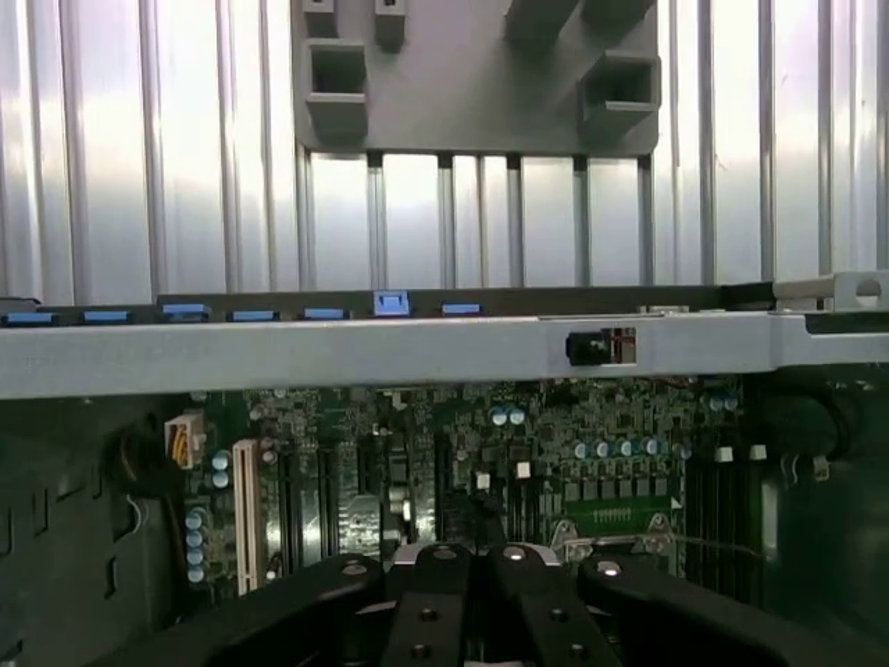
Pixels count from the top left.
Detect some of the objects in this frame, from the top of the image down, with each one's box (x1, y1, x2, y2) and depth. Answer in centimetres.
1. gray plastic fixture: [304, 39, 368, 142]; 26.1 cm
2. gray plastic fixture: [578, 50, 660, 143]; 29.6 cm

